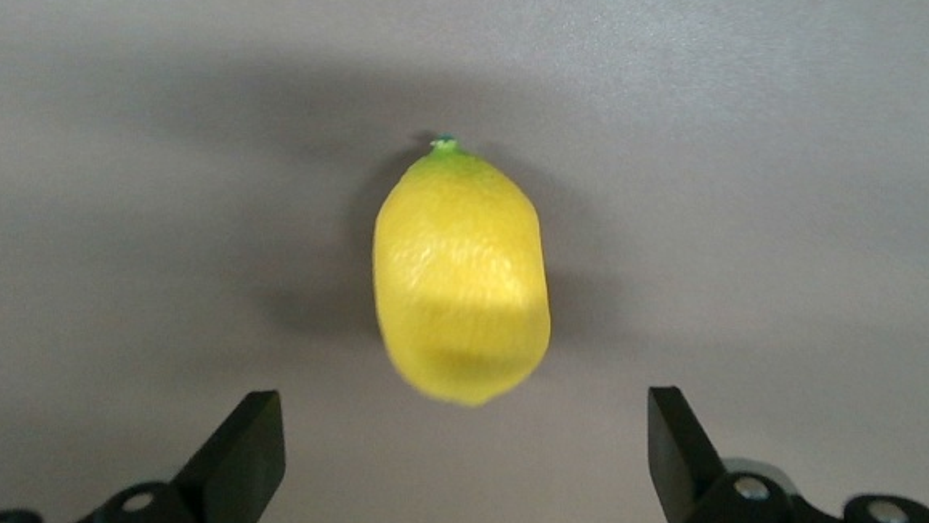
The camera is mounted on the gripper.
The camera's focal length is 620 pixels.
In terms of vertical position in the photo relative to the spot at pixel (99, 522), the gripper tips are further up.
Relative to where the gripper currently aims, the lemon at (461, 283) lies 0.3 cm to the left and 2.5 cm up.
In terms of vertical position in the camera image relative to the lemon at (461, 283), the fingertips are further down.
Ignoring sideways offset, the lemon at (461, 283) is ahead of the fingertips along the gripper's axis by 2.0 cm.
